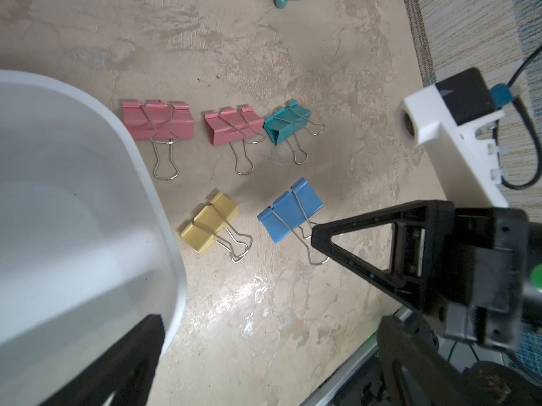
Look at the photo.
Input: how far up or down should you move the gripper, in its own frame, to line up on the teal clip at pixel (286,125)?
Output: 0.044 metres up
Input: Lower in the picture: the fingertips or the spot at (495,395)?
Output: The spot at (495,395)
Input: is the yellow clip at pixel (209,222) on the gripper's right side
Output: No
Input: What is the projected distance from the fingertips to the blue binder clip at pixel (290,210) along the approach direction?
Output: Roughly 0.115 metres
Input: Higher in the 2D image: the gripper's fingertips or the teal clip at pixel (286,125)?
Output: The teal clip at pixel (286,125)
